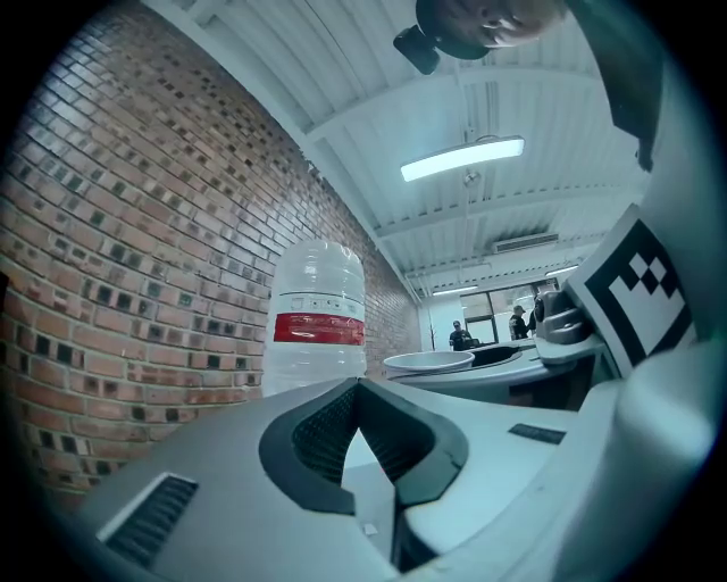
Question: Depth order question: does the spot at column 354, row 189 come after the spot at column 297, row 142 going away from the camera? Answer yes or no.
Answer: Yes

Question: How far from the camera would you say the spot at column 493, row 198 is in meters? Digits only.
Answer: 1.91

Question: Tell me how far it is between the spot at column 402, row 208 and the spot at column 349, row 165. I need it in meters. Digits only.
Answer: 0.94

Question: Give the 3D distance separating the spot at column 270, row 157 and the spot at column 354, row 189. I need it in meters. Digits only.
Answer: 1.27

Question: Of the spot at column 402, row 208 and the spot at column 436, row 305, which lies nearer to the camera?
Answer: spot at column 402, row 208

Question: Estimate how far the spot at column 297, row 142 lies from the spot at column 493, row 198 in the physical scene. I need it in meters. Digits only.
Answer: 2.48

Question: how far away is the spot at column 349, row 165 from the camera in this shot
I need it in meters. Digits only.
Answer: 1.64

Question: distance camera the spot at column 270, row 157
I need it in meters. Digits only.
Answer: 0.79

